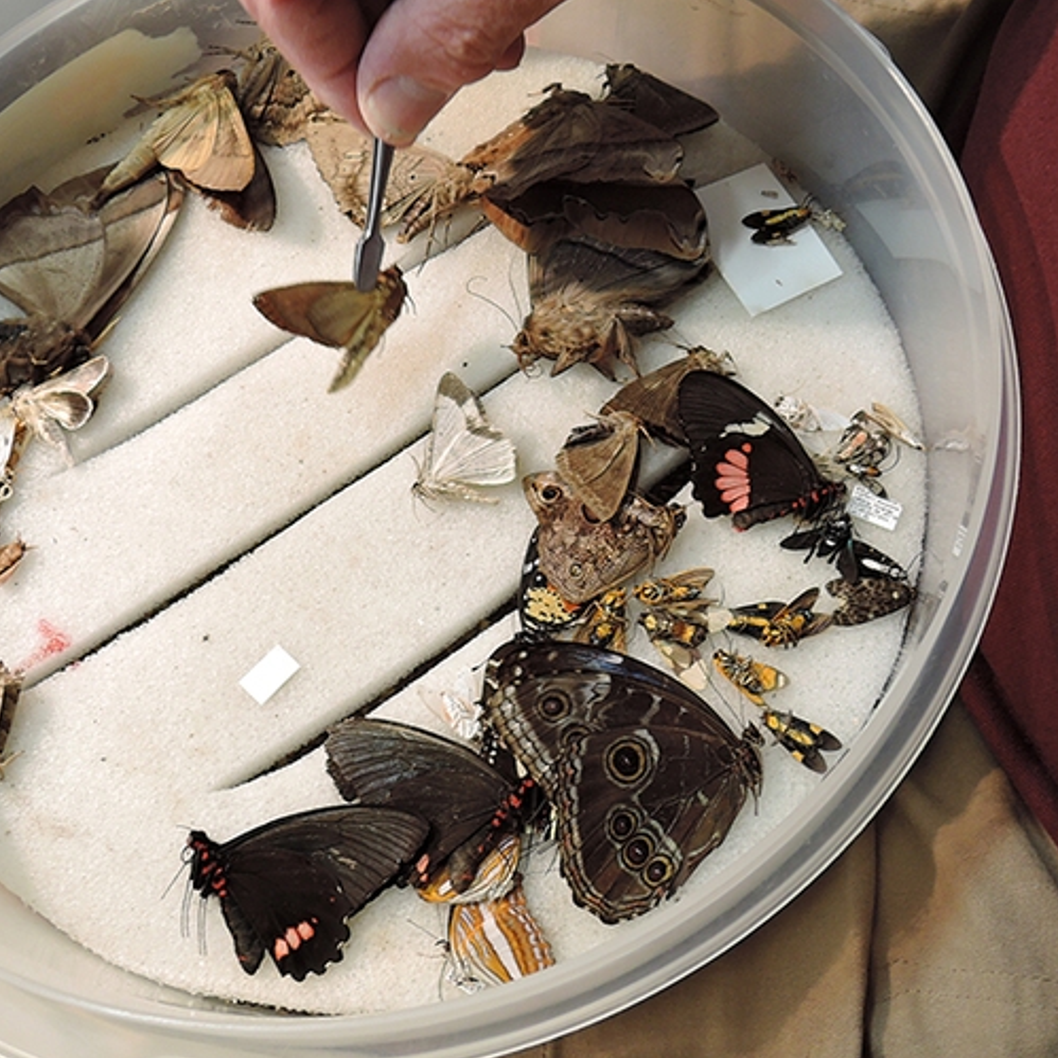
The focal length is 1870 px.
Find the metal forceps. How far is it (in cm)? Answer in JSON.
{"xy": [386, 151], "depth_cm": 38.9}
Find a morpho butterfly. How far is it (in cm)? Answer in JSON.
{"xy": [620, 768], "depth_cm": 39.9}
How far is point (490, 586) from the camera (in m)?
0.42
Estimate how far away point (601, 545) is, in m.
0.41
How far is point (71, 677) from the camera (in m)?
0.42
